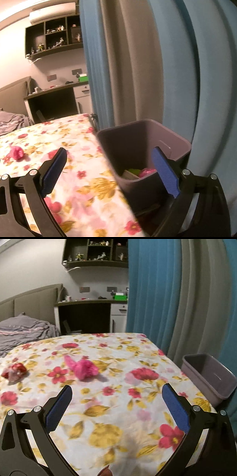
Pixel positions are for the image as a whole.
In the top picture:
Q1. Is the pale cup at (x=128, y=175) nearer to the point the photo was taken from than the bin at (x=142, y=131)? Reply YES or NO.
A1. YES

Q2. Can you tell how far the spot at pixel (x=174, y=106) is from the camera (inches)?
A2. ~12.3in

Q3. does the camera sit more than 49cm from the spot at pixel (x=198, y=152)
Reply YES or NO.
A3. NO

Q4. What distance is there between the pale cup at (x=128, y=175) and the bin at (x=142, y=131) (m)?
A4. ~0.181m

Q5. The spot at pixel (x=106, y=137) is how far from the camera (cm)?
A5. ~38.7cm

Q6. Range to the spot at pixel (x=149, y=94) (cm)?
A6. ~40.0cm

